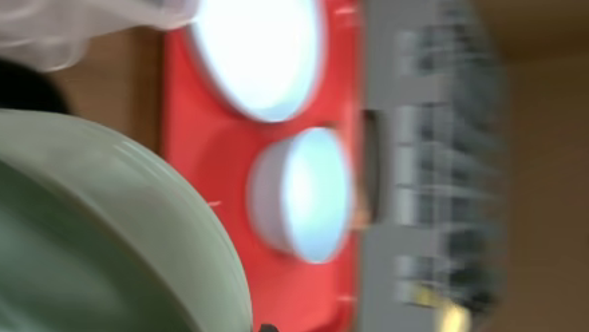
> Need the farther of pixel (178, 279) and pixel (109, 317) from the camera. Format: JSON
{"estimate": "pixel (109, 317)"}
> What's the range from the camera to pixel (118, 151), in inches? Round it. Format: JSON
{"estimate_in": 3}
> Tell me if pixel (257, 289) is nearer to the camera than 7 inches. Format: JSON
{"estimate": false}
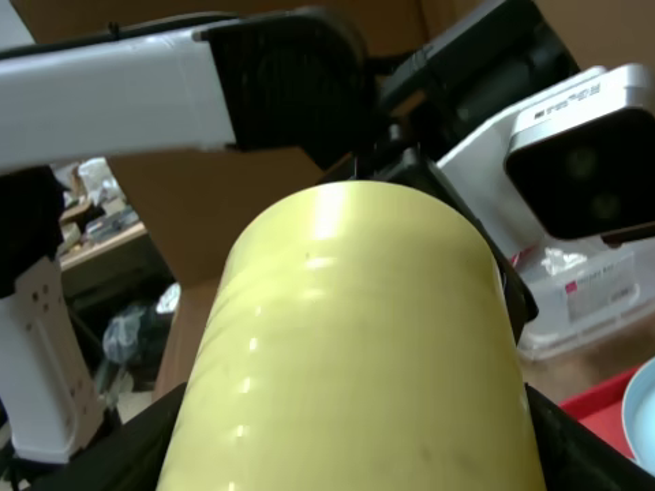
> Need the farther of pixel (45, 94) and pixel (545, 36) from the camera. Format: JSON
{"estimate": "pixel (45, 94)"}
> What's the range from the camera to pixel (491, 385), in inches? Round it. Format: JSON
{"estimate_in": 3}
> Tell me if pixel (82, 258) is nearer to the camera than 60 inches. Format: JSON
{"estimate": false}
